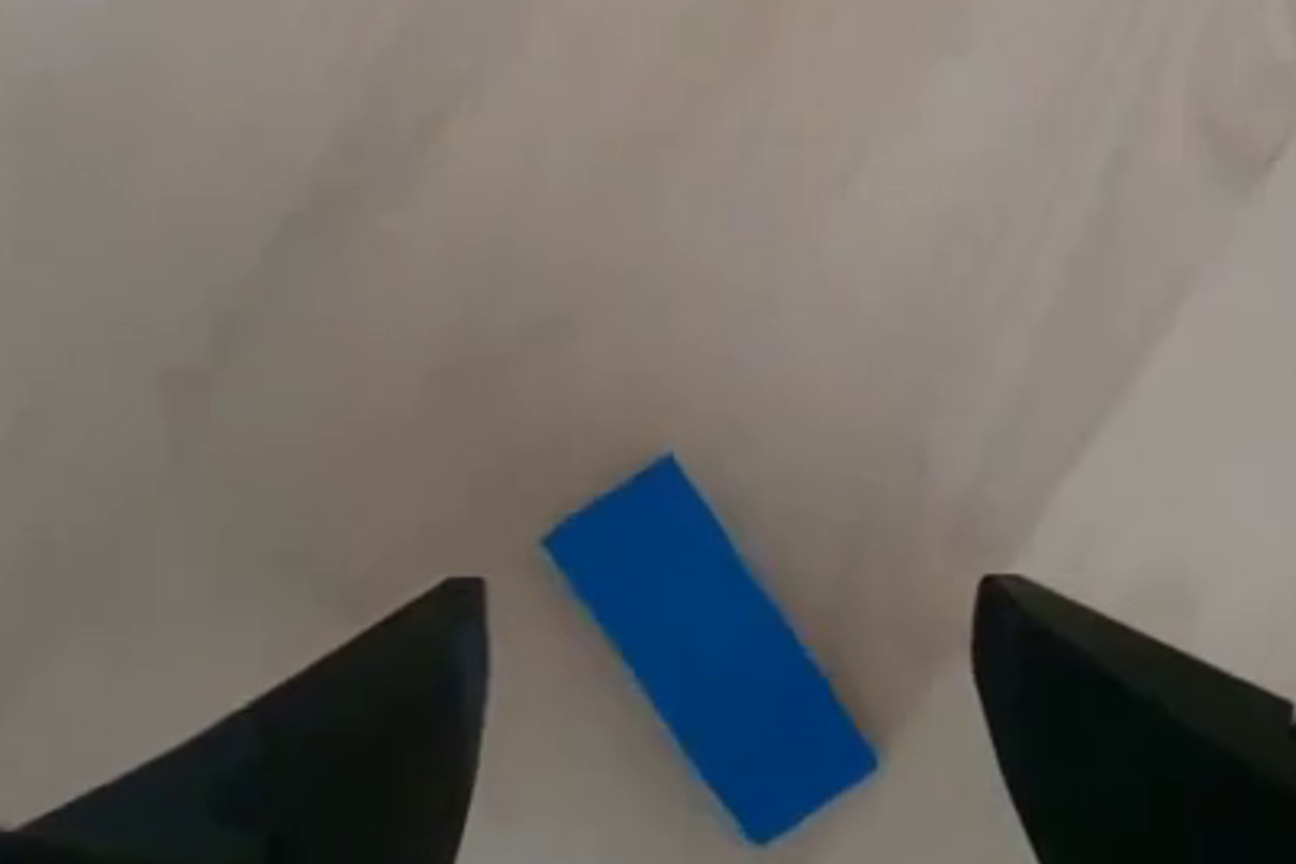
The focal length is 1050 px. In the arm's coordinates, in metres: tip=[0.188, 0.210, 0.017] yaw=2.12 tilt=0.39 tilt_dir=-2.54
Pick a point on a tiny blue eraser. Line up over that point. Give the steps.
Tiny blue eraser: at (707, 652)
Going straight down, the gripper lands at: (715, 593)
Offset right in the image: about -0.001 m
Offset up in the image: about -0.008 m
Image right, in the arm's axes = (cos(yaw), sin(yaw)) = (cos(2.12), sin(2.12)) = (-0.522, 0.853)
Image up, in the arm's axes = (-sin(yaw), cos(yaw)) = (-0.853, -0.522)
Move = offset right * image right + offset up * image up = -0.001 * (-0.522, 0.853) + (-0.008) * (-0.853, -0.522) = (0.007, 0.003) m
Target = tip + move = (0.188, 0.210) + (0.007, 0.003) = (0.195, 0.213) m
Length of the move = sqrt(0.007^2 + 0.003^2) = 0.008 m
Already lined up (within 0.02 m)? 0.008 < 0.02, so yes
